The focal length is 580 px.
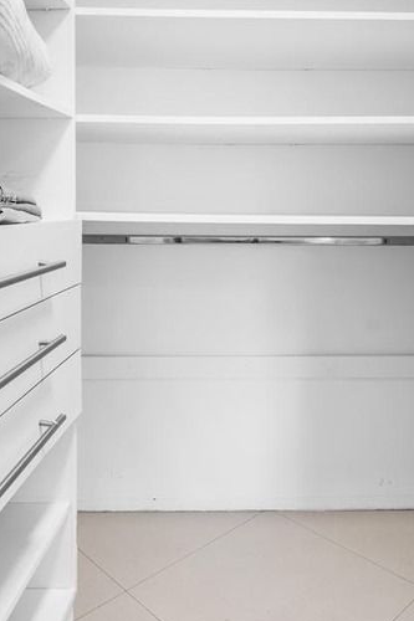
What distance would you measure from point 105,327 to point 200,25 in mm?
1038

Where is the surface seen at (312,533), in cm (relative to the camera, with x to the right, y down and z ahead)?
(33, 66, 191)

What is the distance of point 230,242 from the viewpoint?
189 centimetres

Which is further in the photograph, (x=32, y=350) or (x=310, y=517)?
(x=310, y=517)

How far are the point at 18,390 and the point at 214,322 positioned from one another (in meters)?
0.97

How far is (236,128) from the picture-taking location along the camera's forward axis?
1526mm

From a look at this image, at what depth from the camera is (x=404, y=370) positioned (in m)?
1.95

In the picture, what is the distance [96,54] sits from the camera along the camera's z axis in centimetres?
169

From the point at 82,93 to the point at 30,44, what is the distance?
32.9 inches

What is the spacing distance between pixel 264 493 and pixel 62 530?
2.44 ft

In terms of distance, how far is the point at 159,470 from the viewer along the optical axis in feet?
6.79

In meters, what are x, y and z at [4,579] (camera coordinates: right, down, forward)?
(-0.39, 0.51, 1.29)

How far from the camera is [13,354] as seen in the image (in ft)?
3.44

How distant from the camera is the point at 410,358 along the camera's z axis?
194 cm

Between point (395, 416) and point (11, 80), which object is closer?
point (11, 80)

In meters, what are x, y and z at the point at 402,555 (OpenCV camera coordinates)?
(0.57, 0.69, 1.79)

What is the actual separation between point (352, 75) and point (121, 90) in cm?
77

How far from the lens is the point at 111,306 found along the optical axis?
199cm

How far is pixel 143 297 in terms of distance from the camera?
198 cm

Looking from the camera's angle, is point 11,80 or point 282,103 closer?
point 11,80

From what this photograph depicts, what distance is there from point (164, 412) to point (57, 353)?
0.80 meters
